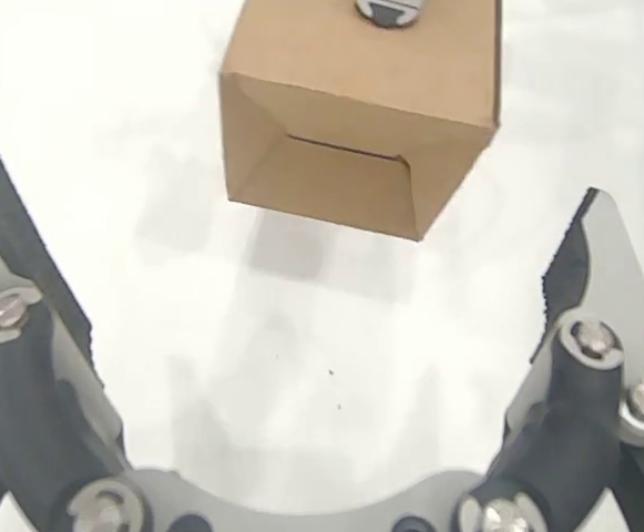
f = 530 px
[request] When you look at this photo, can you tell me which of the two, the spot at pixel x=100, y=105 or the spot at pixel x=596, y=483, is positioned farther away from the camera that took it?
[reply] spot at pixel x=100, y=105
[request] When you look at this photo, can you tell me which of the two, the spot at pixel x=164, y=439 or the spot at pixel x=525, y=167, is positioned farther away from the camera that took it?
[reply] spot at pixel x=525, y=167
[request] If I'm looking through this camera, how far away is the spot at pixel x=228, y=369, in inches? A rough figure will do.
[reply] 11
